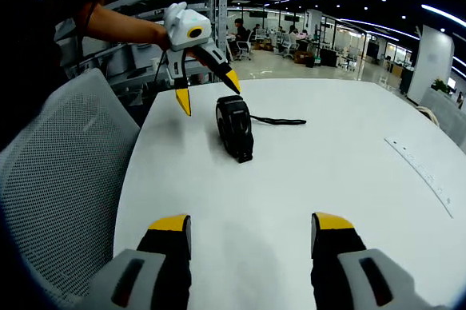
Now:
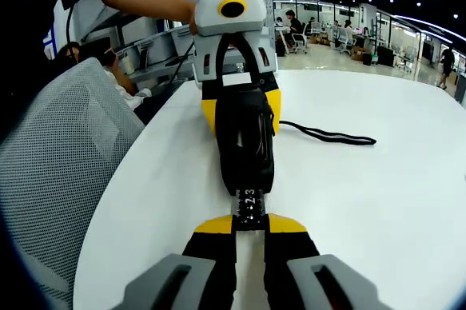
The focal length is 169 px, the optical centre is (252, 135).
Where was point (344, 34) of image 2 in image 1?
[288, 40]
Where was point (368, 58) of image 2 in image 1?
[311, 61]
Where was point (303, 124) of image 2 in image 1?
[258, 115]
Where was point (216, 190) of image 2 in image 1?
[216, 154]
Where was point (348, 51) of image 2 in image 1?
[291, 55]
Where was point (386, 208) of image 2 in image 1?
[316, 153]
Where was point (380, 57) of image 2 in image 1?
[323, 59]
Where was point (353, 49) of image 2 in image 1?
[296, 53]
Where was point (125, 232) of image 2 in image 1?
[159, 193]
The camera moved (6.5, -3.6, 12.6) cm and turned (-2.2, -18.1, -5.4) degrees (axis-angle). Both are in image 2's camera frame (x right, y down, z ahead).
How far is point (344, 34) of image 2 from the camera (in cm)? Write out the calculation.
Match in image 1: (288, 40)
Lens distortion: too large to triangulate
Depth by eye ≈ 364.7 cm
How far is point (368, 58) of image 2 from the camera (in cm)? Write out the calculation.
Match in image 1: (311, 61)
Lens distortion: too large to triangulate
Depth by eye ≈ 324.3 cm
